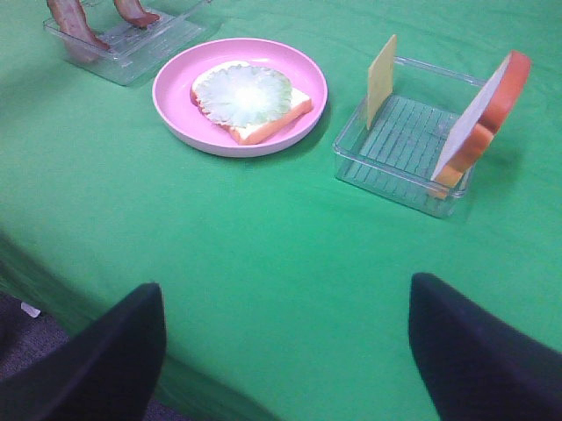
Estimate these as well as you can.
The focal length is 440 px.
- the spot at (x=95, y=52) vs the spot at (x=75, y=260) nearer: the spot at (x=75, y=260)
- estimated 3D distance, the spot at (x=516, y=89) to the spot at (x=39, y=208): 17.8 inches
- the spot at (x=169, y=28) depth value: 24.9 inches
- the spot at (x=39, y=208) z-depth: 17.1 inches
- far object the spot at (x=233, y=198) vs the spot at (x=401, y=297): the spot at (x=233, y=198)
- estimated depth of the spot at (x=516, y=89): 14.7 inches
- Euclidean the spot at (x=95, y=52)–the spot at (x=75, y=260): 11.9 inches
